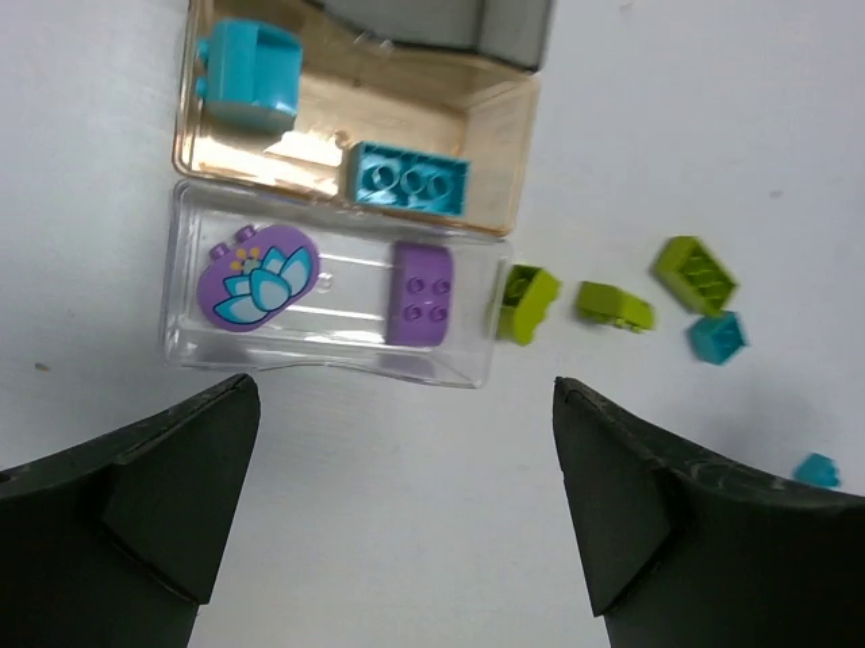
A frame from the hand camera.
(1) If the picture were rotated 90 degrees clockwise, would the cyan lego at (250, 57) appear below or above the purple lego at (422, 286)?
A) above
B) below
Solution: A
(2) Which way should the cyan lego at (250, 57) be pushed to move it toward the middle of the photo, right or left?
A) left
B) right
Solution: B
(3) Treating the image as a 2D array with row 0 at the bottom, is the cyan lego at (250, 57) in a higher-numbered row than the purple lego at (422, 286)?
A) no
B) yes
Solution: B
